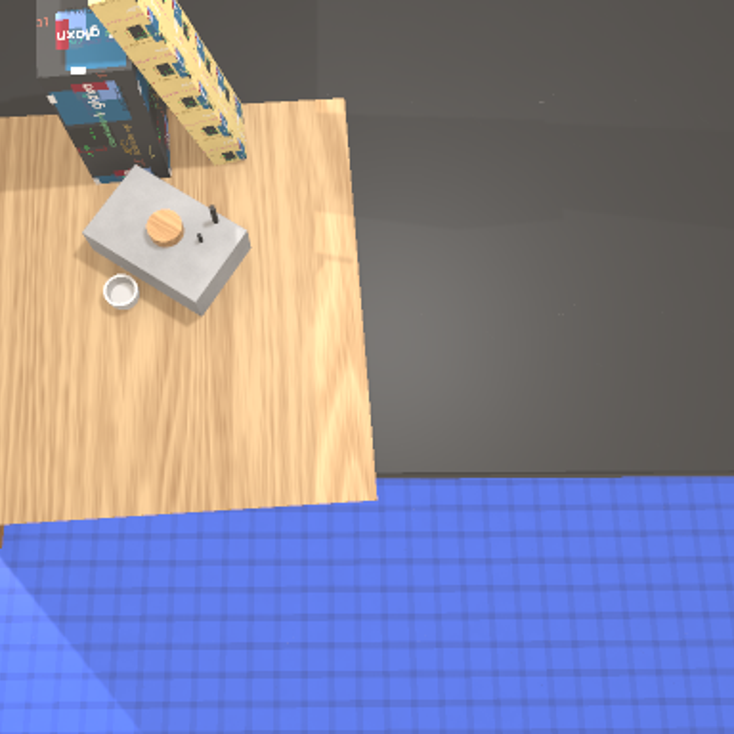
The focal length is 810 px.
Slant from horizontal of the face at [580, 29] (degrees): 0
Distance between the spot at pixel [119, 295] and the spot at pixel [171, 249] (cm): 7
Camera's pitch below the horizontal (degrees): 74
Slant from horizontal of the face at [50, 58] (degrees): 0
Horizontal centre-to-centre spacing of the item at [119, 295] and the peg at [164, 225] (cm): 7
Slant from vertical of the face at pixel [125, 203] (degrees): 90
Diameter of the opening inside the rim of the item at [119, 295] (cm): 3
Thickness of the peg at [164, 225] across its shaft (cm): 3
